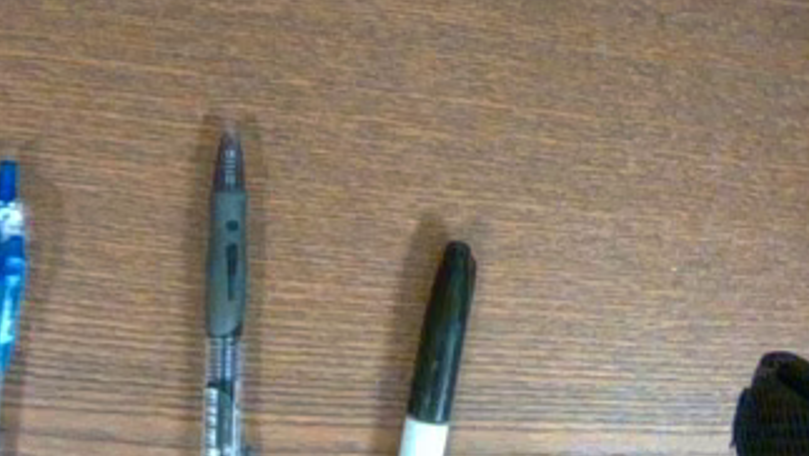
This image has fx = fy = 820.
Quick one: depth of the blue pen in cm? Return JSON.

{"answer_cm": 22.7}

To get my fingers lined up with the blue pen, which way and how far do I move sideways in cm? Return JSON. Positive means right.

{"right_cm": -9.9}

